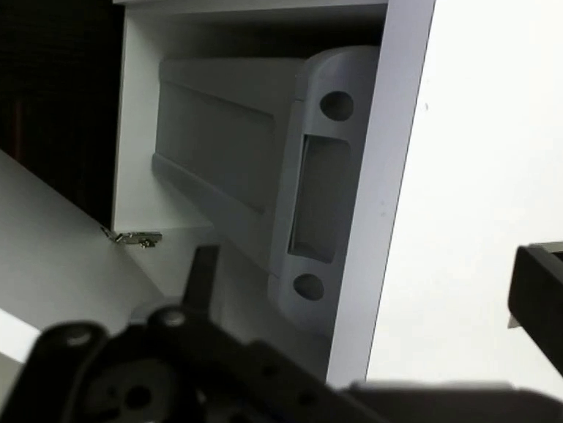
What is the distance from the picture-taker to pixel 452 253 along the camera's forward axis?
1.230 ft

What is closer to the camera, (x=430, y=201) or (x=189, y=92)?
(x=430, y=201)

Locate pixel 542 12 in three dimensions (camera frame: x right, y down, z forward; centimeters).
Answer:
(16.9, -12.9, 35.1)

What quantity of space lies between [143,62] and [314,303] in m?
0.66

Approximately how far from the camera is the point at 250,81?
0.66 metres

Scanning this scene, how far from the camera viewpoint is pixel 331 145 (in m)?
0.49

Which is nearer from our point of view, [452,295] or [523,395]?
[523,395]

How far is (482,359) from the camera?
0.43m

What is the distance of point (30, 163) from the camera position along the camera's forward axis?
1.15m

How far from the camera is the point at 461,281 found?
389 mm

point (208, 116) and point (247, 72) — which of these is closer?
point (247, 72)

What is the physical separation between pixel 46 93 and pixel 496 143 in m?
1.01

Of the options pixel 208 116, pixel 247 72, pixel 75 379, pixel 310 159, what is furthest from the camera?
pixel 208 116

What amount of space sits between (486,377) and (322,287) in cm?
16.2

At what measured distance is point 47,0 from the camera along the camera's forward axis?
3.491 feet

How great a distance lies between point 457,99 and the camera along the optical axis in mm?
336

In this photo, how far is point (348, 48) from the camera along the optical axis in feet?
1.51

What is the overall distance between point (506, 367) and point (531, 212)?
0.14 m

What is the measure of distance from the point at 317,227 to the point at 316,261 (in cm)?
3.2

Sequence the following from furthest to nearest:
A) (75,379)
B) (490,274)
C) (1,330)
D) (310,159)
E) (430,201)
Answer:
(310,159) > (490,274) > (430,201) > (1,330) > (75,379)

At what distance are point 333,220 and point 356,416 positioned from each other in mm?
422

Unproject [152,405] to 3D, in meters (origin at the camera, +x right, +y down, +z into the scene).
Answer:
(-0.028, 0.042, 0.116)

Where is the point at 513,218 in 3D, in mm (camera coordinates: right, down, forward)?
(169, 5, 398)
